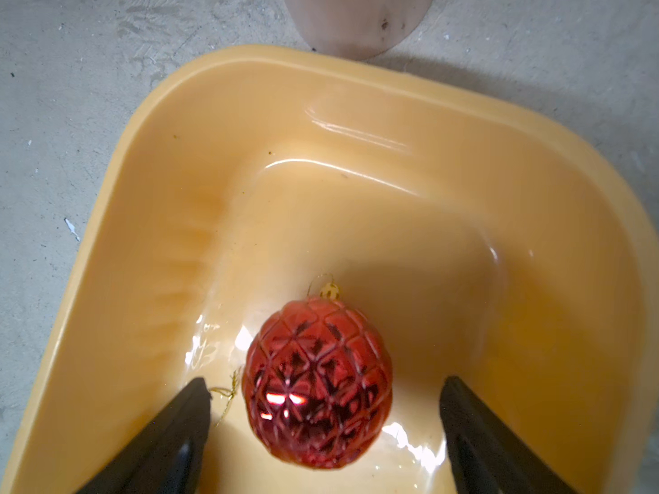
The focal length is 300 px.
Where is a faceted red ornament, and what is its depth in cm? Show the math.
Location: (318, 367)
Edges: (245, 368), (392, 397)
Apparent size = sqrt((392 - 245)^2 + (397 - 368)^2) = 150 px
True size ≈ 5.1 cm
Distance = focal length * true size / apparent size = 300 * 5.1 / 150 = 10.2 cm
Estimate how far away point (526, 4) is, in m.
0.142
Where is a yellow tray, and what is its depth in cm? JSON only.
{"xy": [294, 166], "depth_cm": 15.5}
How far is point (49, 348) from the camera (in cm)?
10.5
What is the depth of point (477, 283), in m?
0.132
